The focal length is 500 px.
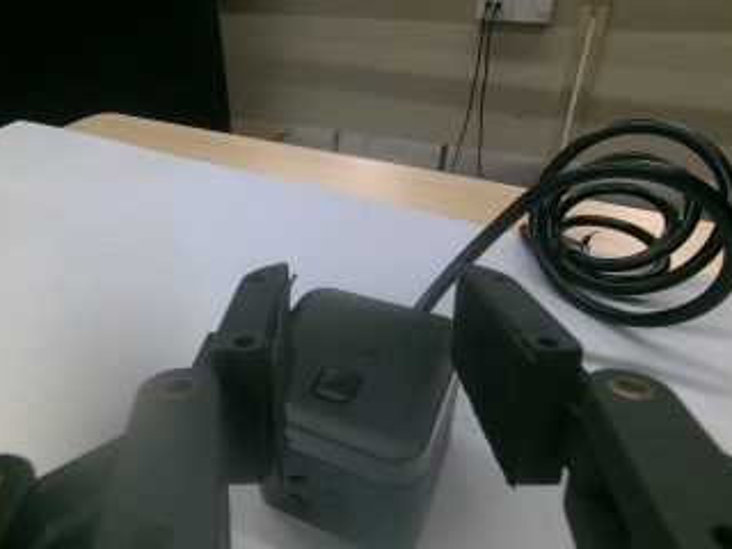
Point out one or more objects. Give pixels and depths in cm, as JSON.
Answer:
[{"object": "square button", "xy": [337, 383], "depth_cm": 14.7}]

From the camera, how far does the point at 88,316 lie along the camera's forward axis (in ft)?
0.843

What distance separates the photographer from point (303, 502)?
0.527ft

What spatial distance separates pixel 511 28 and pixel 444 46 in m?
0.169

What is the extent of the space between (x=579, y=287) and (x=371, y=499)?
0.570 ft

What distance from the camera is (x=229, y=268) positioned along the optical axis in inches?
11.41

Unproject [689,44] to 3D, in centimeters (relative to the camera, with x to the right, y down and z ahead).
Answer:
(71.1, -50.7, 114.5)

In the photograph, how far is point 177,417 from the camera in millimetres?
64

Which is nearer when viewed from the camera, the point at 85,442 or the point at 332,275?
the point at 85,442

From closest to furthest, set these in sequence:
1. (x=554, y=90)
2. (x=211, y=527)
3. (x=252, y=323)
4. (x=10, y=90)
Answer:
(x=211, y=527), (x=252, y=323), (x=10, y=90), (x=554, y=90)

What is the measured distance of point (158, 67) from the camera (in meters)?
1.046

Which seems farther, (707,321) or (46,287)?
(46,287)

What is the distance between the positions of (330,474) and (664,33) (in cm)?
134.7

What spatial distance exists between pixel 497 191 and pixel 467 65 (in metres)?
1.061

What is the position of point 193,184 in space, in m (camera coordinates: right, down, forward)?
(-0.135, -0.071, 0.379)

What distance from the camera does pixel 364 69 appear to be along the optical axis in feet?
4.728

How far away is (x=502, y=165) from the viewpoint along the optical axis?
145.4 centimetres

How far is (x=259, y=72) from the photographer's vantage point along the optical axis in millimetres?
1570
